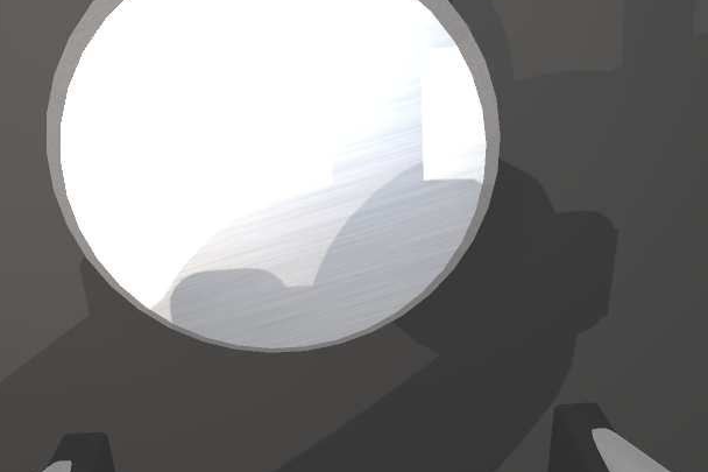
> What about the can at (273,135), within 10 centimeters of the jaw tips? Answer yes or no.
Yes.
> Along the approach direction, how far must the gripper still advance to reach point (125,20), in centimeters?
2.5 centimeters.
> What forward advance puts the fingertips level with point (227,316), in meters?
0.025 meters.
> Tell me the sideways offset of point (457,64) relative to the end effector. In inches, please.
Right by 0.9 inches.
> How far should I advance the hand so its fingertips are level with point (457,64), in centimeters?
2.6 centimeters.
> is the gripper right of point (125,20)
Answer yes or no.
Yes.
